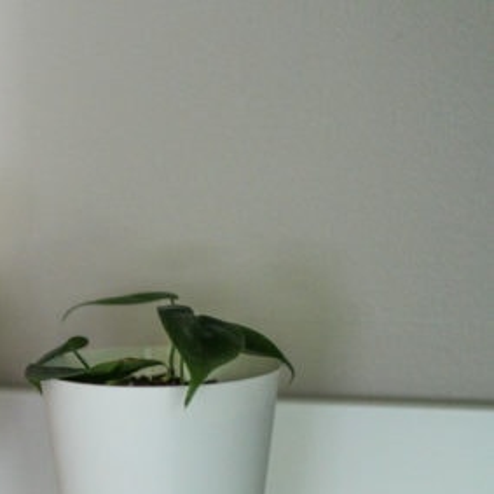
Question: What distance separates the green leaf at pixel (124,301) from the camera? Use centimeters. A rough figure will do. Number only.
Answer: 101

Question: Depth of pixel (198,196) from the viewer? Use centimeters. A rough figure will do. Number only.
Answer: 113

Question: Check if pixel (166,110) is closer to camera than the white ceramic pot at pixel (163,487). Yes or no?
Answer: No.

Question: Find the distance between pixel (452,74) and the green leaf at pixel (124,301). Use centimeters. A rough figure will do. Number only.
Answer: 22

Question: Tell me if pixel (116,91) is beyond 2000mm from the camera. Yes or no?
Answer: No.

